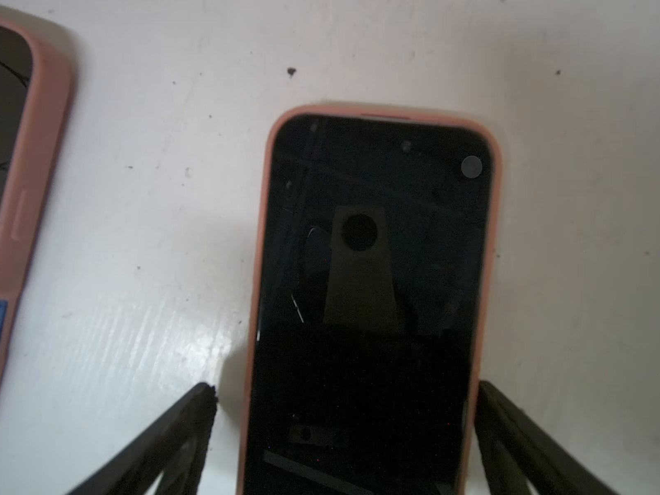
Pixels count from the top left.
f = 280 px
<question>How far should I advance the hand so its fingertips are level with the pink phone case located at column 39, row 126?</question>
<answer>39 millimetres</answer>
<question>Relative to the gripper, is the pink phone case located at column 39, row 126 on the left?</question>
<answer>yes</answer>
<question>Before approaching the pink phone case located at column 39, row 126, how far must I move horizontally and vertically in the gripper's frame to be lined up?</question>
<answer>left 101 millimetres; up 78 millimetres</answer>
